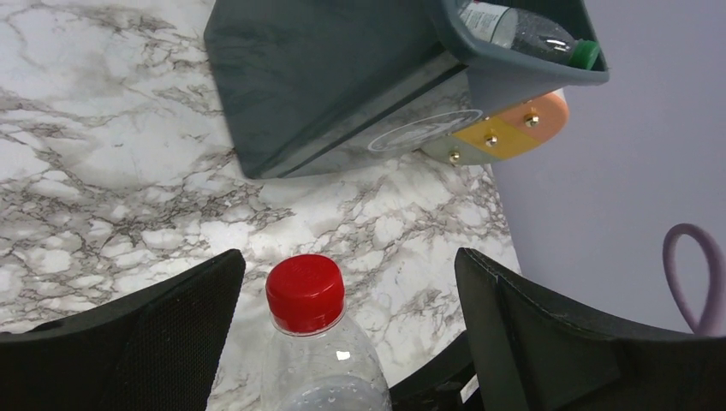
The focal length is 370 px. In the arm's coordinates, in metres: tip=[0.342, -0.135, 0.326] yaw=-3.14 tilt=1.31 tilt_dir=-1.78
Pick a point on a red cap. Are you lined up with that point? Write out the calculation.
Red cap: pixel (305, 294)
Spot straight below the gripper: (330, 261)
Offset right in the image ≈ -0.012 m
Offset up in the image ≈ -0.014 m
Image right, in the arm's axes = (cos(yaw), sin(yaw)) = (cos(-3.14), sin(-3.14)) = (-1.000, -0.002)
Image up, in the arm's axes = (-sin(yaw), cos(yaw)) = (0.002, -1.000)
Move = offset right * image right + offset up * image up = -0.012 * (-1.000, -0.002) + (-0.014) * (0.002, -1.000) = (0.012, 0.014) m
Target = tip + move = (0.342, -0.135) + (0.012, 0.014) = (0.354, -0.121) m
Distance to move = sqrt(0.012^2 + 0.014^2) = 0.018 m
Lined up (within 0.02 m)? 0.018 < 0.02, so yes
